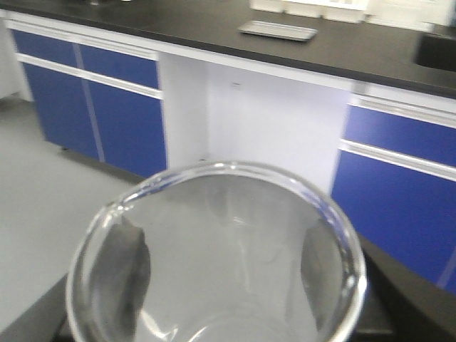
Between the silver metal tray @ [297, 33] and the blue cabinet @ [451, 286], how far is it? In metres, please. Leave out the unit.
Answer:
0.975
